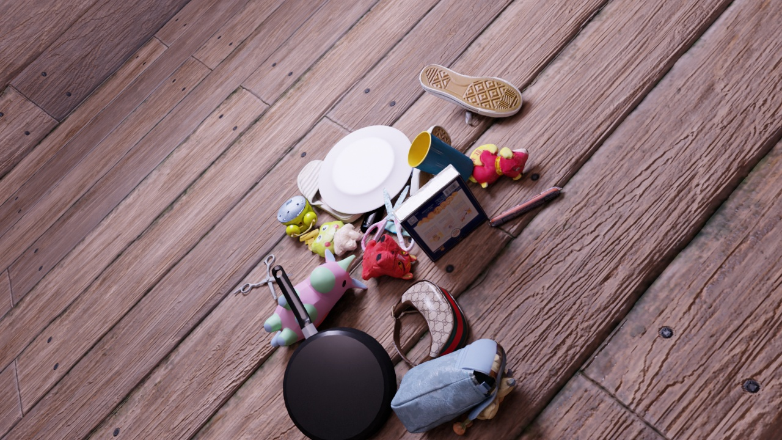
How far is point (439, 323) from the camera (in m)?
0.983
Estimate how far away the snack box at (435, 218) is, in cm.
107.4
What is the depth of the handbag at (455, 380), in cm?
88.3
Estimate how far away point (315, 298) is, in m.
1.079
